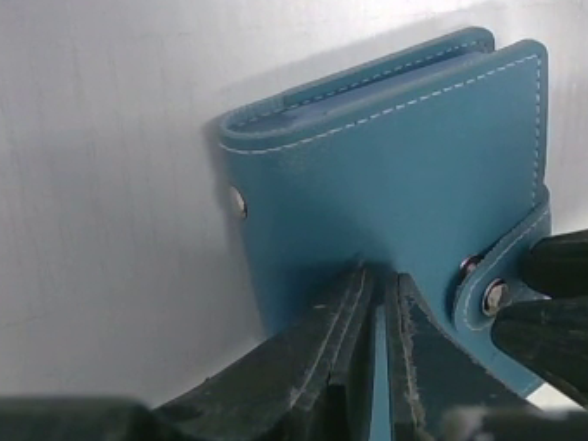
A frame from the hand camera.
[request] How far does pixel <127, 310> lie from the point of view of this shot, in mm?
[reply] 141 mm, roughly.
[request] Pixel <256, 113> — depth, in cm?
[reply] The camera is 13.9 cm from pixel <256, 113>.
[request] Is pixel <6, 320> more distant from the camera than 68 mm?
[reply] Yes
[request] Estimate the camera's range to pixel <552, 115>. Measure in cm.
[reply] I'd say 18.5 cm.
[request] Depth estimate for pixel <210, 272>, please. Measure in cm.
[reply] Somewhere near 14.7 cm.
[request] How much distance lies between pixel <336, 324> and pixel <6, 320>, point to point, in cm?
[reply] Close to 6.1 cm.
